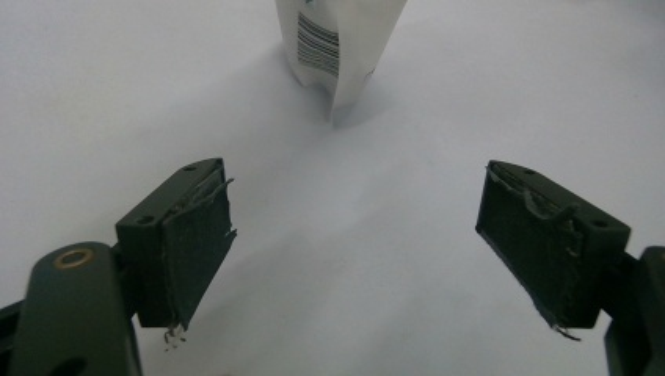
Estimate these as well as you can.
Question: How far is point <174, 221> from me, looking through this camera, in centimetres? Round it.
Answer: Around 7 cm

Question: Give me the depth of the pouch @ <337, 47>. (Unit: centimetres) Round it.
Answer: Around 14 cm

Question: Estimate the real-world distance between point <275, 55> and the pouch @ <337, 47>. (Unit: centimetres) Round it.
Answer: Around 6 cm

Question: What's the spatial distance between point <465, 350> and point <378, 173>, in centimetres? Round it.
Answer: Around 8 cm

